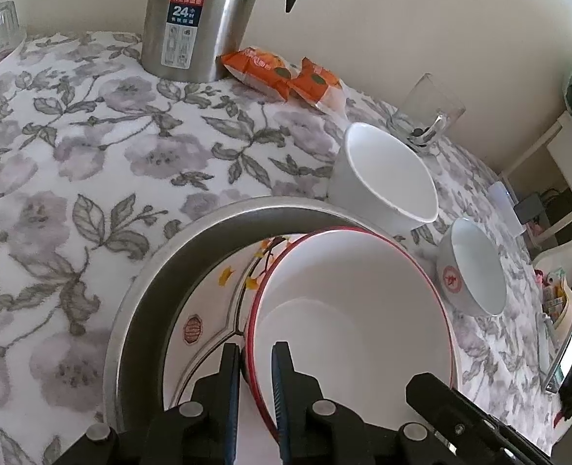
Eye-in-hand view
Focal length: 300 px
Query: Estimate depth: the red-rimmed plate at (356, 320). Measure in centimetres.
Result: About 16.5 cm.
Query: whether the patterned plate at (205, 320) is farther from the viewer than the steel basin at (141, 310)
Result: yep
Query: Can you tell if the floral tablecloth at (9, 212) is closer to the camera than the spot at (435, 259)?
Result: yep
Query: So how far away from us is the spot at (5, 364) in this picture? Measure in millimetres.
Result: Maybe 117 mm.
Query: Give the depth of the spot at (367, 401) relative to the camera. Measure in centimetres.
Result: Depth: 15.1 cm.
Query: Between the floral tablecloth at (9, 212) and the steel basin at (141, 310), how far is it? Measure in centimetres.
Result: The distance is about 17.2 cm.
